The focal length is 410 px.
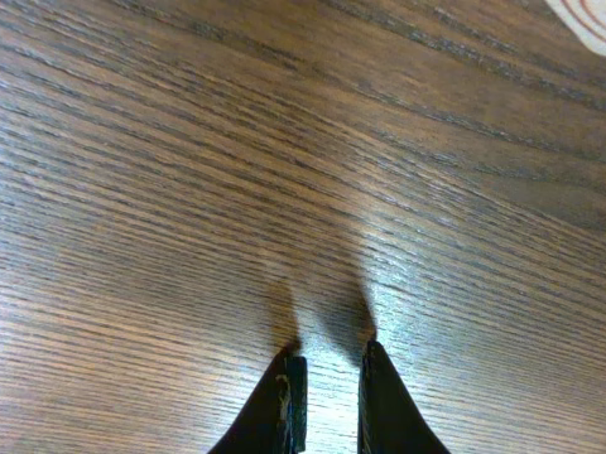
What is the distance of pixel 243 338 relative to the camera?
0.092 m

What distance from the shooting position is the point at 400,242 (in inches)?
3.24

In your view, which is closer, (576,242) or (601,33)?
(601,33)

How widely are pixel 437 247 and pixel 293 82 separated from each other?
0.044 meters

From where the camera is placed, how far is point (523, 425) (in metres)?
0.122

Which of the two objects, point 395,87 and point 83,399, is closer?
point 395,87

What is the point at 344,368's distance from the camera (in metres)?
0.101

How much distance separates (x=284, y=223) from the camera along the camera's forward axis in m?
0.078

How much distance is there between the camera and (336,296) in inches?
3.48

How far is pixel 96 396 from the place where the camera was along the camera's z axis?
0.098m

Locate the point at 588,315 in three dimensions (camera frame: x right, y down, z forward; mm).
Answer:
(71, 22, 99)

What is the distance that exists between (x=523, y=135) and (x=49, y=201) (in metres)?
0.084

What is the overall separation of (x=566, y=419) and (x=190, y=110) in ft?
0.452

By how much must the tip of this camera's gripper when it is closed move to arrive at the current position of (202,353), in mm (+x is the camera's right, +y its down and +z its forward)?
(-25, -5, -1)

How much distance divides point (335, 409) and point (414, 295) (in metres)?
0.042

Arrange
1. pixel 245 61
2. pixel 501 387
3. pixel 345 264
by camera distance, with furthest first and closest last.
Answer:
pixel 501 387 > pixel 345 264 > pixel 245 61

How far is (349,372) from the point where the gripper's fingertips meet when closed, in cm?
1.1

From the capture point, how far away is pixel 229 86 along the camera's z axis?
0.211 ft

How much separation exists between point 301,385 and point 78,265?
0.171ft

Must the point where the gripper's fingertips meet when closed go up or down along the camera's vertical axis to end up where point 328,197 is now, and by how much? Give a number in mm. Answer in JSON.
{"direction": "up", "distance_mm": 39}

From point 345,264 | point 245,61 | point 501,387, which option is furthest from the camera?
point 501,387

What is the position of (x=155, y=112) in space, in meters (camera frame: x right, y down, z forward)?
(-0.023, -0.018, 0.065)

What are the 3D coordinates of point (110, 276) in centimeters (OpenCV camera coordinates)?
(-3.7, 1.0, 8.1)

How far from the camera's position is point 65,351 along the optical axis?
0.090 metres

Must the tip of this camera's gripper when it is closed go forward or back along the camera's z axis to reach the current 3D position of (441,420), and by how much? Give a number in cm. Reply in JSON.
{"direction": "forward", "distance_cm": 2.1}

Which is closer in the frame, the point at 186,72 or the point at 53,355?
the point at 186,72

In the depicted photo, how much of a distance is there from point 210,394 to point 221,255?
0.138 ft
